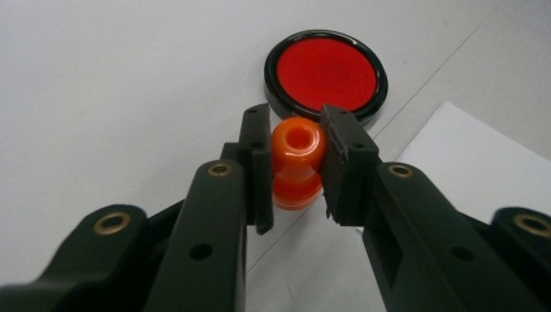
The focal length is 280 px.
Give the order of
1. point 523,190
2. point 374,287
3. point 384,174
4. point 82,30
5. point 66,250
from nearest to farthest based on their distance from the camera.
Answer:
point 66,250, point 384,174, point 374,287, point 523,190, point 82,30

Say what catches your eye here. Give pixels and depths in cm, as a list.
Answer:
- white paper (477, 169): 14.8 cm
- orange stamp (296, 161): 9.7 cm

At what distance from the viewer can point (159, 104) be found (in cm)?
15.1

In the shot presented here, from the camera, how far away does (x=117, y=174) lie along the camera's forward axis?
131 mm

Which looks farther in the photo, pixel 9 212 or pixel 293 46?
pixel 293 46

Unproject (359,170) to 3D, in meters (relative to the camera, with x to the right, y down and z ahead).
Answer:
(0.024, 0.004, 0.081)

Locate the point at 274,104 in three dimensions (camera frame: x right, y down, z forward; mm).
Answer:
(0, -27, 149)

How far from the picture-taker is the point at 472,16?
0.208 metres

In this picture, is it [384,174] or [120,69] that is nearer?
[384,174]

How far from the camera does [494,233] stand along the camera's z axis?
0.202ft

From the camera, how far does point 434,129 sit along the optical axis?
0.517 ft

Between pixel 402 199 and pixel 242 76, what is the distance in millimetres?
125

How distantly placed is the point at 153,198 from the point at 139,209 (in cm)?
6.9

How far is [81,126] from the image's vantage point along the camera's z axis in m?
0.141

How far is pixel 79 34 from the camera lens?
170 mm

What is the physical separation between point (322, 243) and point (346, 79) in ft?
0.287

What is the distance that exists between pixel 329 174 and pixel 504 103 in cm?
14.9

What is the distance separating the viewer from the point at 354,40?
6.57 inches
